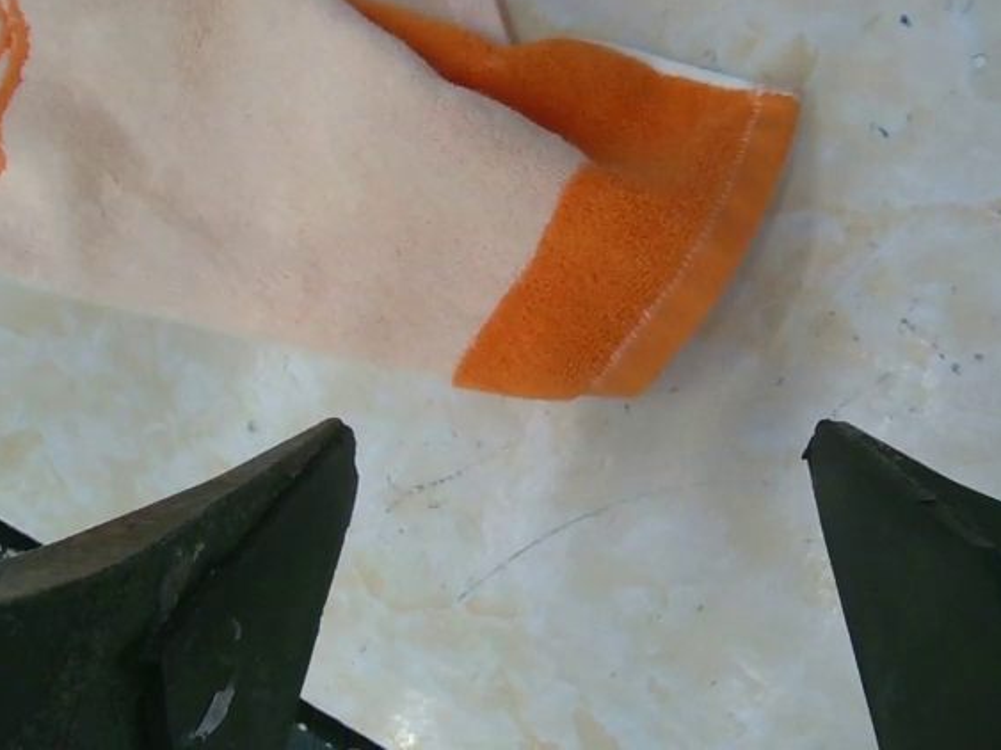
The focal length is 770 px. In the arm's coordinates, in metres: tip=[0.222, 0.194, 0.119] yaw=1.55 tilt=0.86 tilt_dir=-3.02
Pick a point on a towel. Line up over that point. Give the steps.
Towel: at (249, 150)
Where the gripper would land: (636, 391)
Gap right in the image ~ -0.130 m
Gap up in the image ~ 0.076 m
Image right, in the arm's axes = (cos(yaw), sin(yaw)) = (cos(1.55), sin(1.55)) = (0.021, 1.000)
Image up, in the arm's axes = (-sin(yaw), cos(yaw)) = (-1.000, 0.021)
Move = gap right * image right + gap up * image up = -0.130 * (0.021, 1.000) + 0.076 * (-1.000, 0.021) = (-0.079, -0.128) m
Goal = tip + move = (0.222, 0.194) + (-0.079, -0.128) = (0.143, 0.066) m
Length of the move = sqrt((-0.079)**2 + (-0.128)**2) = 0.150 m
Lined up already (within 0.02 m)? 0.150 >= 0.02, so no
